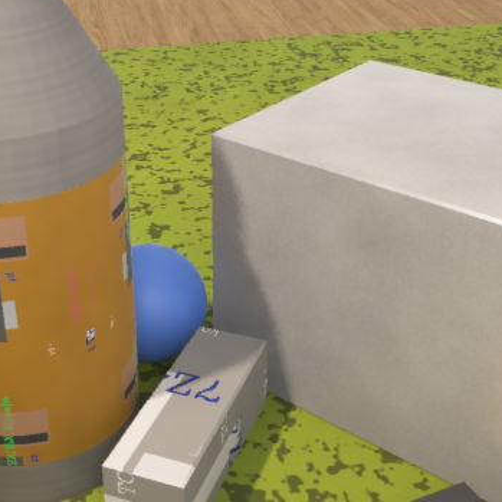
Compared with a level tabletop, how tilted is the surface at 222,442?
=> 90 degrees
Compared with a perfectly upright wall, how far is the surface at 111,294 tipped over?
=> 0 degrees
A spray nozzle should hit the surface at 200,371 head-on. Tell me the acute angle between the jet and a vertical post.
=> 0 degrees
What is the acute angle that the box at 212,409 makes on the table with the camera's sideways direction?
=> 71 degrees
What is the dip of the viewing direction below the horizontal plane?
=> 29 degrees
